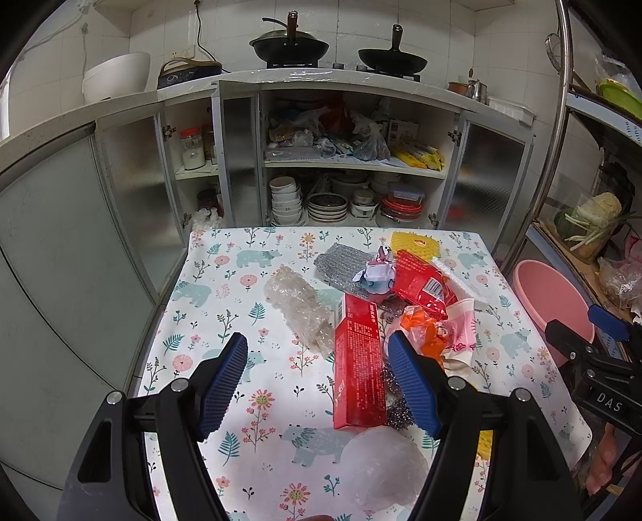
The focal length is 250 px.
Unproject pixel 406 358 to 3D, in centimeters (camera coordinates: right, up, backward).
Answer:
(3.7, -3.6, -9.5)

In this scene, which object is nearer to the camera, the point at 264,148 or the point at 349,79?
the point at 349,79

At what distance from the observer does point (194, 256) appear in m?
0.335

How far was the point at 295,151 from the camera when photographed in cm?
90.9

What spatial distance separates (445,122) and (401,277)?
98.4 cm

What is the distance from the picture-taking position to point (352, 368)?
0.192 meters

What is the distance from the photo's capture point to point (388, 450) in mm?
125

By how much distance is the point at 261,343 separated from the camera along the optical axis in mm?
246

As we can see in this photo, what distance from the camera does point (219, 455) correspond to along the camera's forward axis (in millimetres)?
152

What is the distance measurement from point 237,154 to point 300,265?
0.404 meters

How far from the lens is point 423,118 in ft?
3.348

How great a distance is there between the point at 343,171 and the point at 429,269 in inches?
46.81

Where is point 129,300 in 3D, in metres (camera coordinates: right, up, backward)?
(-0.594, -0.090, -0.606)

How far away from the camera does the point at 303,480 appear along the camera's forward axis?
0.144 m

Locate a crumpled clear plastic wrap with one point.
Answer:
(299, 308)

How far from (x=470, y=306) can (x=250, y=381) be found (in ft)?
0.787

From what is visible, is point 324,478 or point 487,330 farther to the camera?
point 487,330

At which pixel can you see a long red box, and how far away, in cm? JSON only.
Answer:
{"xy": [358, 372], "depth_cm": 19.0}

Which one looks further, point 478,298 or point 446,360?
point 478,298
